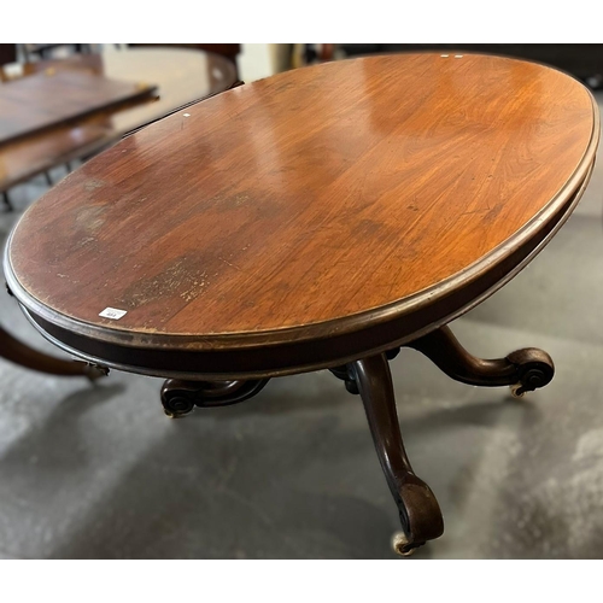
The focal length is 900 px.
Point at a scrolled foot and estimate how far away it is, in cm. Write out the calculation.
Position in the image: (394, 456)
Edge pixels: (366, 359), (423, 543)
Size in the image = √((423 - 366)² + (543 - 359)²) = 193 px
True size ≈ 38.0 cm
Depth = focal length · true size / size in the image = 900 · 38.0 / 193 = 177.2 cm
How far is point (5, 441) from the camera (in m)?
2.165
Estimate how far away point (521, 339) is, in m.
2.275
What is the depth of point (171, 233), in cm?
146.3
